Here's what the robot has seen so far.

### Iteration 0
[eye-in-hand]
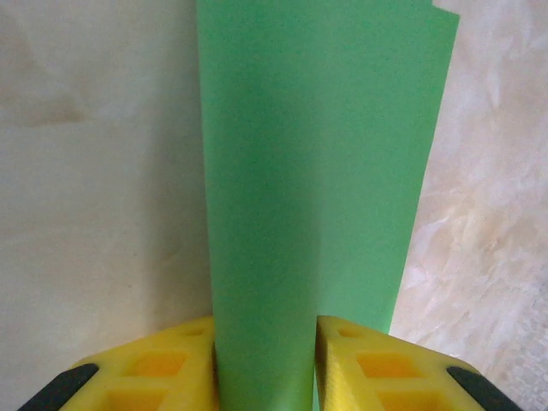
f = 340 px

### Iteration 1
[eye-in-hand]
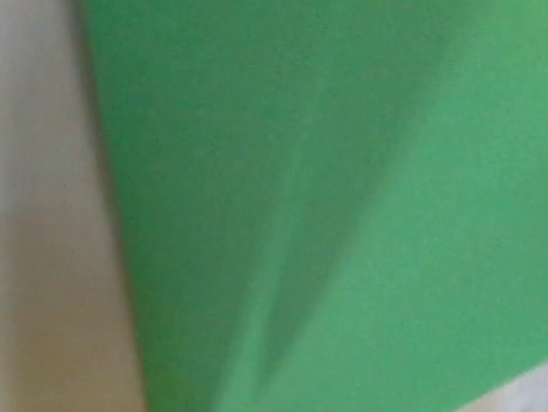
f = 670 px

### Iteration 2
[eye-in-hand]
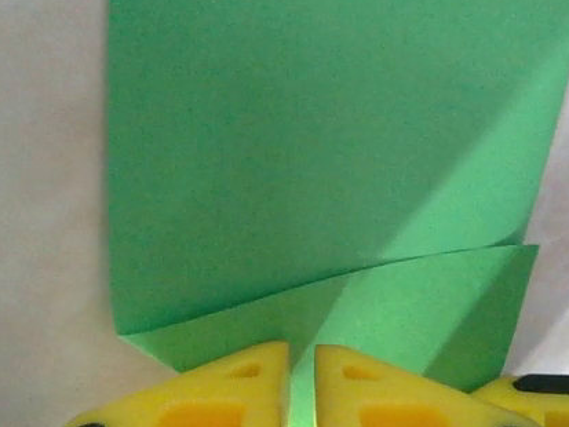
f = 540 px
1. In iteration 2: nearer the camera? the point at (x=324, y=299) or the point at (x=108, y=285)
point at (x=108, y=285)

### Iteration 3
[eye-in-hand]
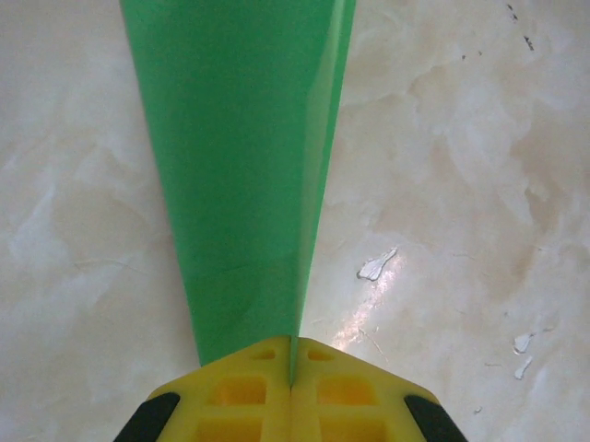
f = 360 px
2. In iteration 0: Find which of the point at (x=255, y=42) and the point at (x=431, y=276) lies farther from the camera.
point at (x=431, y=276)
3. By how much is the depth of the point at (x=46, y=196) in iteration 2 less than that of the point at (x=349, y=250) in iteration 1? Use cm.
3.3
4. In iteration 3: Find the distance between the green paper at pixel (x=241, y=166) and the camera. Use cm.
11.4
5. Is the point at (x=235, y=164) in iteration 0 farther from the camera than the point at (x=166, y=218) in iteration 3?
nope
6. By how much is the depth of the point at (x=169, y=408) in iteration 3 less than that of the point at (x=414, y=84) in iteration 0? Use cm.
4.4
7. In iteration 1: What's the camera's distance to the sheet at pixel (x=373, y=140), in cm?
9.5
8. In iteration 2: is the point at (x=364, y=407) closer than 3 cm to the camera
nope
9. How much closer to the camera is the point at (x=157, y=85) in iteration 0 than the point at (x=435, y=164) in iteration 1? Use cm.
3.9
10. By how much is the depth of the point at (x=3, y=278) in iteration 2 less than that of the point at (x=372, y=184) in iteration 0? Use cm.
3.6
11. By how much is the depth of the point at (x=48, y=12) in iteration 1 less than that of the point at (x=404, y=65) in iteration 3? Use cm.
6.9
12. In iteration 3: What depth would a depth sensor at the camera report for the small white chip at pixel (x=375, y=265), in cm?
12.7
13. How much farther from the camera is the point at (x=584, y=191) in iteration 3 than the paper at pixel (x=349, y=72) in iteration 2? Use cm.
6.8
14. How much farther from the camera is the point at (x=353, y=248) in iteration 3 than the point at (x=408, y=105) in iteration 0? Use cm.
2.1
